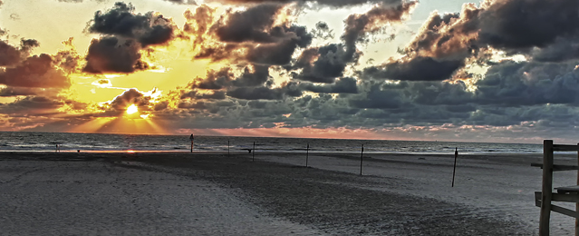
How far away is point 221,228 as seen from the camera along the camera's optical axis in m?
16.0

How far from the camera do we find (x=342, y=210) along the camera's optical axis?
19474mm

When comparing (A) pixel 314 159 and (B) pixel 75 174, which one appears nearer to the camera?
(B) pixel 75 174

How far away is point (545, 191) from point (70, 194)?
16.8 m

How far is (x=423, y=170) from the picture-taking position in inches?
1655

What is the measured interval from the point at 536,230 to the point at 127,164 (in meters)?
31.1

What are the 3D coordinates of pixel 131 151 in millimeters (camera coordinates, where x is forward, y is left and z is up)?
(71990, 16561, -3453)

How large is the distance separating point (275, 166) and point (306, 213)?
76.5 feet

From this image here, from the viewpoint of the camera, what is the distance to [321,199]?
22.3 metres

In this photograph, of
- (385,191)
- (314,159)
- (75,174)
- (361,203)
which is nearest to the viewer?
(361,203)

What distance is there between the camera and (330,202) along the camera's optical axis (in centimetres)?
2131

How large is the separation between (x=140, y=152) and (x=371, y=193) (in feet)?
156

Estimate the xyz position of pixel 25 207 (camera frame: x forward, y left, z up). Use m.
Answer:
(19.79, 7.44, -2.52)

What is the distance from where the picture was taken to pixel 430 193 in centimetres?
2484

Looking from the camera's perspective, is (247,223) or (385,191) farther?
(385,191)

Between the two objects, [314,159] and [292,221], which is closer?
[292,221]

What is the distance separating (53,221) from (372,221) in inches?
315

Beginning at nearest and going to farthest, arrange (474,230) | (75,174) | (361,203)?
(474,230) < (361,203) < (75,174)

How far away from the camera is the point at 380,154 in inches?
2857

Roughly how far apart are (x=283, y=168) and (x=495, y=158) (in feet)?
123

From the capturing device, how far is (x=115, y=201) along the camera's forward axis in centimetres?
2120

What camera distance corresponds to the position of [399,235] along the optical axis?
15.0m

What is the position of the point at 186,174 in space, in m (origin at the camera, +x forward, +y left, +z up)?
(33.41, 5.05, -2.80)
